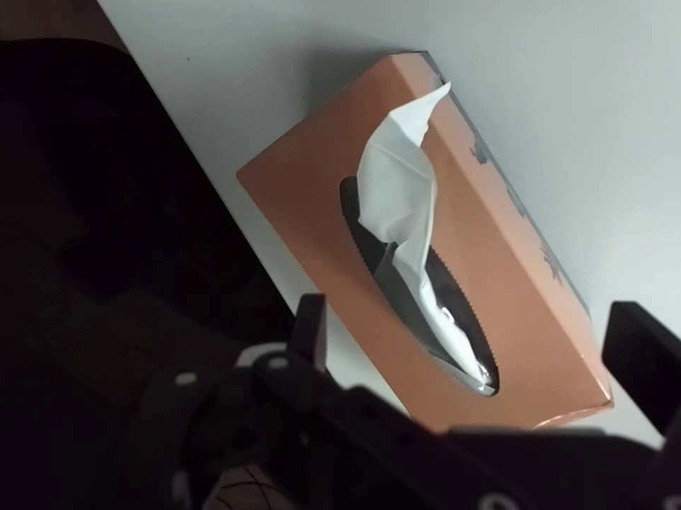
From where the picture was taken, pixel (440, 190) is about 10.8in away.
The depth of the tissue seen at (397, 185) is 8.9in.
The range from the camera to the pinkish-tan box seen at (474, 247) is 11.0in.
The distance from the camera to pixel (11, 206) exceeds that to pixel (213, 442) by 18.1in.
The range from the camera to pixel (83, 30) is 53.7in.
